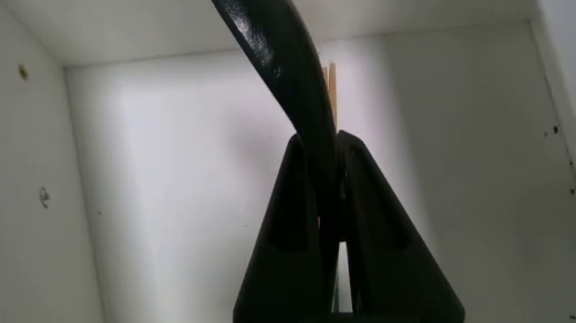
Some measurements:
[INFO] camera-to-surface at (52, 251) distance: 18.0 cm.
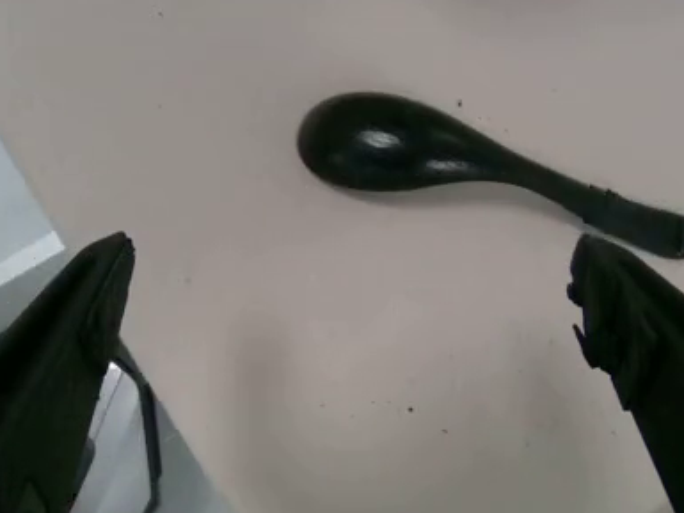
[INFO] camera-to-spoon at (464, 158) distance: 21.5 cm.
